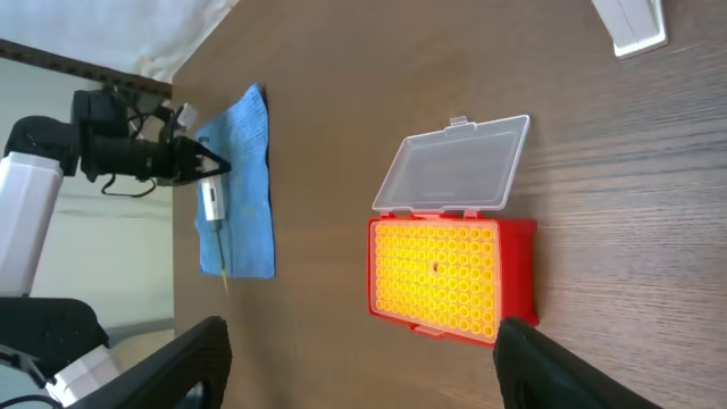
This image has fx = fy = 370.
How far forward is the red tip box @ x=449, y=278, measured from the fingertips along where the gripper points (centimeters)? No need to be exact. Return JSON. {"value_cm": 14}
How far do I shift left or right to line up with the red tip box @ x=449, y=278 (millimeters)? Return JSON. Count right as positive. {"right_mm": 60}
